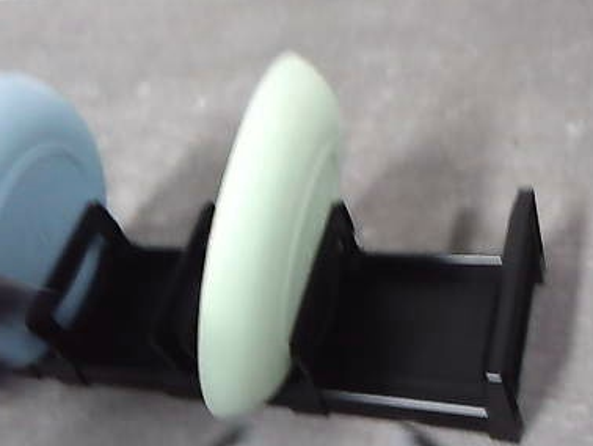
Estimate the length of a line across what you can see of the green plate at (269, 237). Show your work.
True size ≈ 17.9 cm
Opposite edges: (213, 416), (316, 71)
Apparent size = sqrt((316 - 213)^2 + (416 - 71)^2) = 360 px
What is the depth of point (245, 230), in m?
0.296
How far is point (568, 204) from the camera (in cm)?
46.5
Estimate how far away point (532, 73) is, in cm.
53.9
